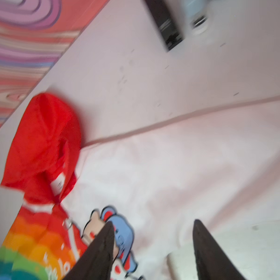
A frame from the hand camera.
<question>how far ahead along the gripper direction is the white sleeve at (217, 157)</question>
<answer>About 114 mm.</answer>
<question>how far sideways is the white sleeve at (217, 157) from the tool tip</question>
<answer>78 mm to the right.</answer>
